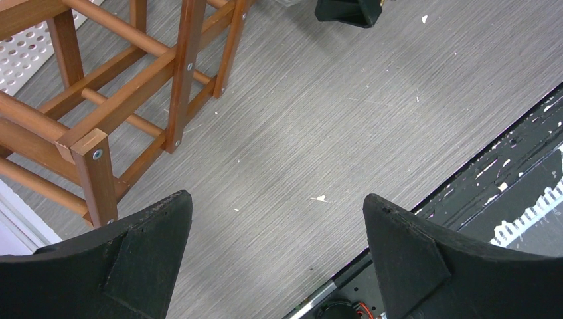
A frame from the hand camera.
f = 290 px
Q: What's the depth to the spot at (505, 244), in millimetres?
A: 411
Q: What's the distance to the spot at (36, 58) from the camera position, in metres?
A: 0.368
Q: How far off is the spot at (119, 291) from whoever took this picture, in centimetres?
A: 8.2
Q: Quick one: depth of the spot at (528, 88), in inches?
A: 15.4
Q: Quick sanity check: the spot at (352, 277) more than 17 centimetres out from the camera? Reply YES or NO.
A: YES
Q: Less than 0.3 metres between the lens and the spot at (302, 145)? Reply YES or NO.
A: NO
